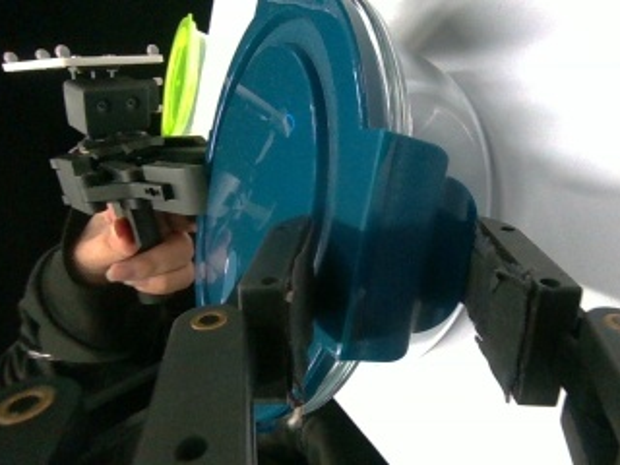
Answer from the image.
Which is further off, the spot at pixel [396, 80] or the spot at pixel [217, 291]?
spot at pixel [217, 291]
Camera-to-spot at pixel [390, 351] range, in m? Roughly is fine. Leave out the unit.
0.08
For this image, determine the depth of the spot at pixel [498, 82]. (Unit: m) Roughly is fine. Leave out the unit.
0.14
